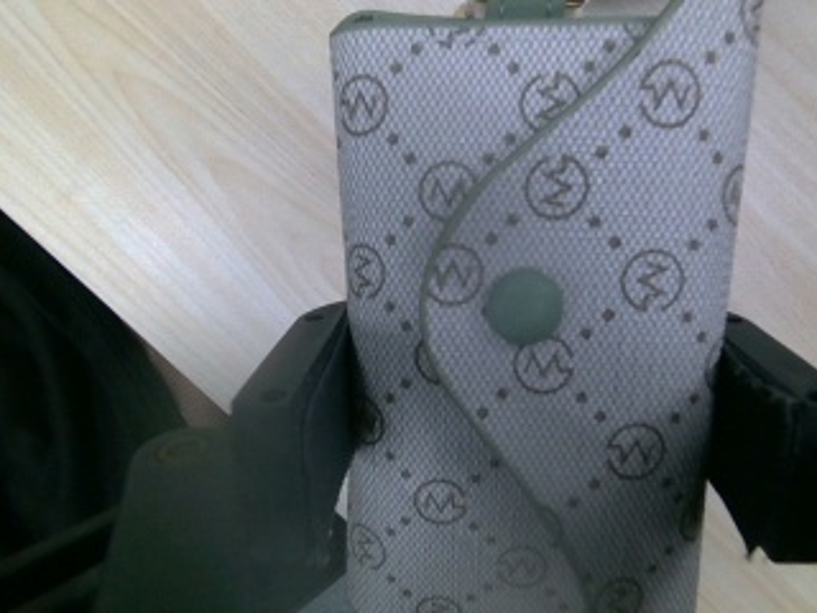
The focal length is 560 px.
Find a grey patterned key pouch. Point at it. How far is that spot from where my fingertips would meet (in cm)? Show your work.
Where the fingertips would meet: at (510, 338), depth ≈ 11.2 cm
Grey patterned key pouch: at (545, 128), depth ≈ 6.9 cm
Forward = object depth − fingertip depth = 6.9 − 11.2 = -4.3 cm
Right of the fingertips ≈ 0.1 cm
Down from the fingertips ≈ -2.9 cm
Total distance = √(forward² + right² + down²) = √((-4.3)² + 0.1² + (-2.9)²) = 5.2 cm
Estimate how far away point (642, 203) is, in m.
0.07
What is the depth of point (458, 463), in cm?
8.2
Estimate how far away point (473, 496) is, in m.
0.08
